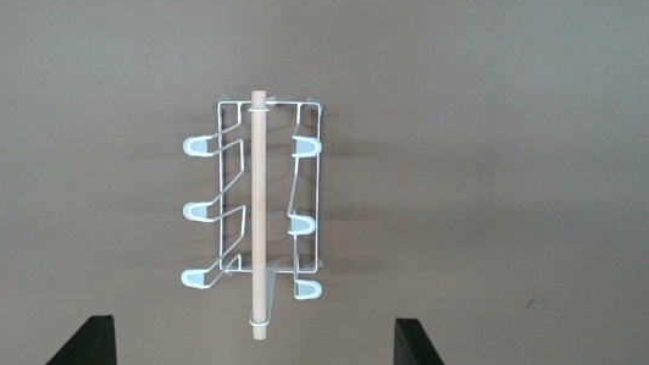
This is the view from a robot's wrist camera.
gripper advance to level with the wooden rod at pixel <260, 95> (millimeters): 286
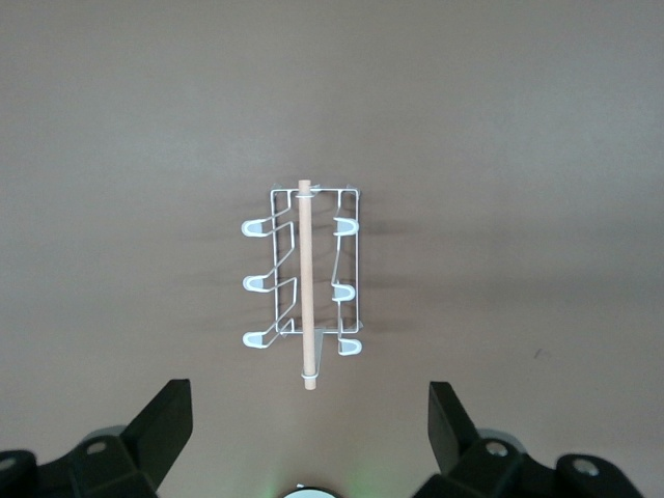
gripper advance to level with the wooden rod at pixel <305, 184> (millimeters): 288
